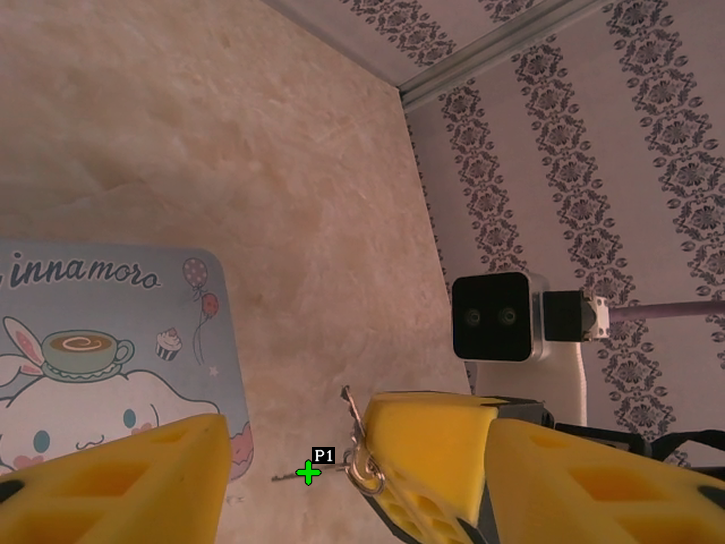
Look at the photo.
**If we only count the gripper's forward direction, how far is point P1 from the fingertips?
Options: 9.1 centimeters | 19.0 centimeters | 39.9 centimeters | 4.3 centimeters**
19.0 centimeters

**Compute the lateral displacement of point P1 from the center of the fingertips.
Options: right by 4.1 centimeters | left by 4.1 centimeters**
left by 4.1 centimeters

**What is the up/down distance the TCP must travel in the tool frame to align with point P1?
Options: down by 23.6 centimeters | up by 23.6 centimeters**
down by 23.6 centimeters

